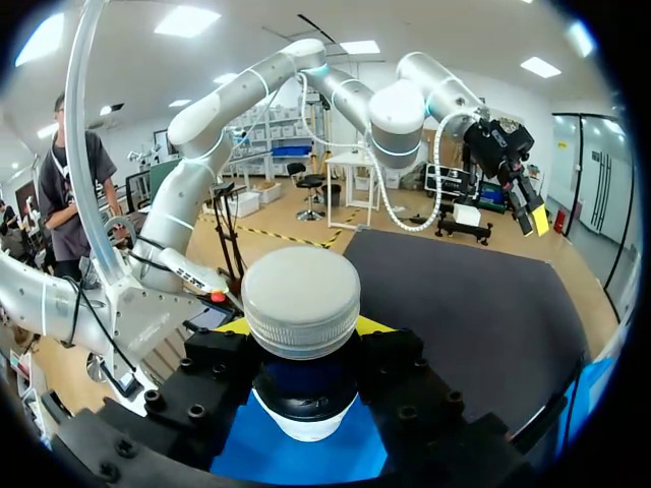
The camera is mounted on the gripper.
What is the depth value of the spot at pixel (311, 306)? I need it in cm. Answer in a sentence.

In camera coordinates, the spot at pixel (311, 306) has a depth of 6.6 cm.

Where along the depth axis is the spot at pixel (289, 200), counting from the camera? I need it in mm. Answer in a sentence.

The z-distance from the camera to the spot at pixel (289, 200) is 3154 mm.

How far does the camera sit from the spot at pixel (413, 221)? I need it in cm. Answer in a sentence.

From the lens, the spot at pixel (413, 221) is about 241.9 cm away.

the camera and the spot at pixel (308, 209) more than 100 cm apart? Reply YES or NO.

YES

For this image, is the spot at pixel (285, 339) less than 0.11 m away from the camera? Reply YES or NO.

YES

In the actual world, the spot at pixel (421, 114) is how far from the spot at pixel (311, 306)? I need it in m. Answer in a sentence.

Taking depth into account, the spot at pixel (421, 114) and the spot at pixel (311, 306) are 0.356 m apart.

